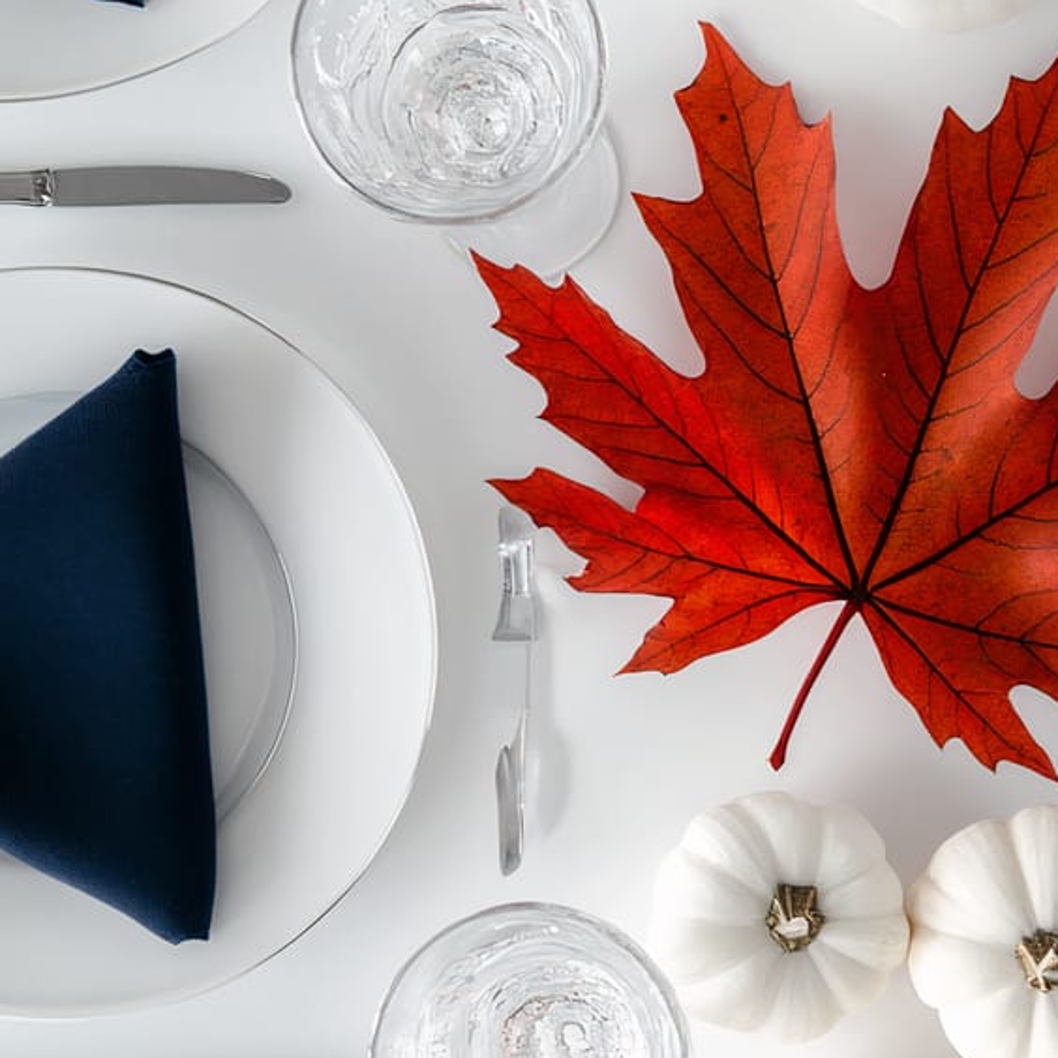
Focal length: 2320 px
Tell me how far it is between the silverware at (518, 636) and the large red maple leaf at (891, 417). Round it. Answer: My estimate is 14cm.
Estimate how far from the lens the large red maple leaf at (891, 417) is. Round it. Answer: About 74cm from the camera.
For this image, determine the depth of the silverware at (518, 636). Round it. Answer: It's roughly 76cm from the lens.
